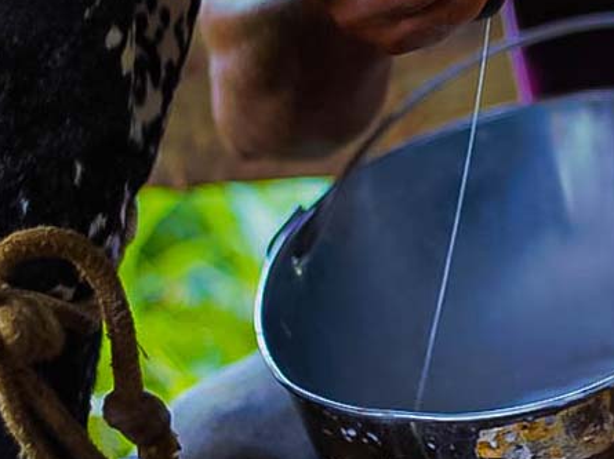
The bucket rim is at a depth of 1190mm.
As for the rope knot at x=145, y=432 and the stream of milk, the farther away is the stream of milk.
